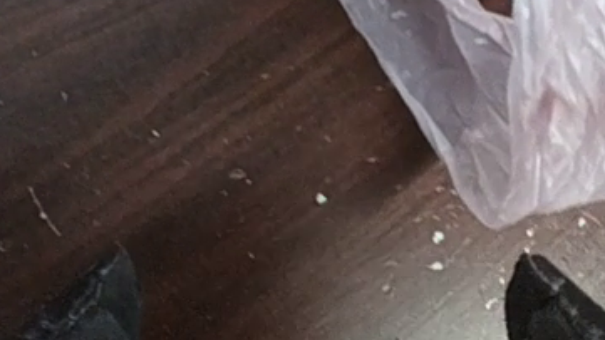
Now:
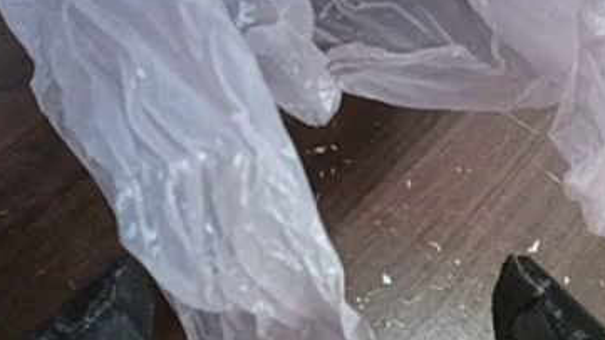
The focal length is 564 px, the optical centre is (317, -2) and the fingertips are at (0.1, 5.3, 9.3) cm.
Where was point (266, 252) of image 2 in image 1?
[586, 38]
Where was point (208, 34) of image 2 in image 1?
out of view
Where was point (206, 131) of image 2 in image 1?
out of view
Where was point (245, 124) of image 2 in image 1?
out of view
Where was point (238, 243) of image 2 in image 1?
[572, 32]
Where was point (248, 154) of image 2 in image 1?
out of view
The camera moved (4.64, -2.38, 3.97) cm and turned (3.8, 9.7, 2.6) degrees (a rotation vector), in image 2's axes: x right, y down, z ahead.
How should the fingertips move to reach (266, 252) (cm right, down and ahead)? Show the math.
Match in image 1: (586, 38)
Lens distortion: too large to triangulate
Depth ~ 7.8 cm
Right of the camera ~ -0.8 cm
Down from the camera ~ 3.8 cm
From the fingertips = (right, down, depth) - fingertips = (-0.8, 3.8, 7.8) - (0.1, 5.3, 9.3) = (-0.9, -1.5, -1.5) cm
Would the fingertips close on that exact spot? no
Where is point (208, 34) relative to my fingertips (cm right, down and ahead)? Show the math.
Match in image 1: out of view, so can't triangulate
Depth ~ 8.5 cm
Right of the camera = (x - centre x) * depth / focal length = (208 - 317) * 8.5 / 564 = -1.6 cm
Down from the camera = (y - centre y) * depth / focal length = (34 - (-2)) * 8.5 / 564 = 0.5 cm
From the fingertips = (right, down, depth) - fingertips = (-1.6, 0.5, 8.5) - (0.1, 5.3, 9.3) = (-1.7, -4.8, -0.8) cm
Would the fingertips close on that exact spot? no
